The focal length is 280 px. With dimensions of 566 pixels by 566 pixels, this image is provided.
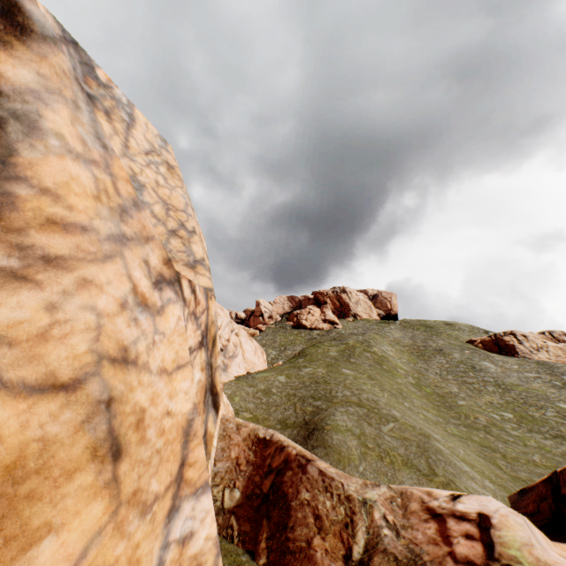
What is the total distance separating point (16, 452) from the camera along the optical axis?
2488 mm

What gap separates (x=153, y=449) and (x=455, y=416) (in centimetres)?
2729

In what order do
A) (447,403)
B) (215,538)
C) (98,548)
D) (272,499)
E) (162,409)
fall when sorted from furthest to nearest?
(447,403), (272,499), (215,538), (162,409), (98,548)

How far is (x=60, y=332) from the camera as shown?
2.98 metres

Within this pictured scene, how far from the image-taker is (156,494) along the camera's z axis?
3.96m

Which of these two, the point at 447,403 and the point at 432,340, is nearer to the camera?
the point at 447,403

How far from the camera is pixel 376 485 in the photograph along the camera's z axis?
10086 mm

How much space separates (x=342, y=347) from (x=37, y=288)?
1467 inches

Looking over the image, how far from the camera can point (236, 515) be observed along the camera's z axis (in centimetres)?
1036

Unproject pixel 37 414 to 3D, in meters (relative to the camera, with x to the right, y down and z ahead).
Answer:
(-2.35, 1.26, 2.71)

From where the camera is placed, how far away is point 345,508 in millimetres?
9234

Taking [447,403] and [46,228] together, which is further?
[447,403]

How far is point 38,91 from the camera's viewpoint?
3057 millimetres

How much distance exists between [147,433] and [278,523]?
8.16 metres

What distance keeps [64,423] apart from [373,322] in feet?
256

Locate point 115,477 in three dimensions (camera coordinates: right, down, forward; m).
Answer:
(-1.95, 2.26, 3.29)

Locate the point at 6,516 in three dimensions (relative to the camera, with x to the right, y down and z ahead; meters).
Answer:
(-2.34, 1.98, 2.39)

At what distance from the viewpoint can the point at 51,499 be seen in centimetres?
270

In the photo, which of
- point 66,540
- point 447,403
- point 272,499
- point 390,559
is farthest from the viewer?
point 447,403

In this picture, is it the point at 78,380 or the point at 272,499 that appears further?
the point at 272,499

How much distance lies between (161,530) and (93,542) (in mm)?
1238

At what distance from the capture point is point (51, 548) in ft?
8.75

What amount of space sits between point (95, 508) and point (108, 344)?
5.67 feet
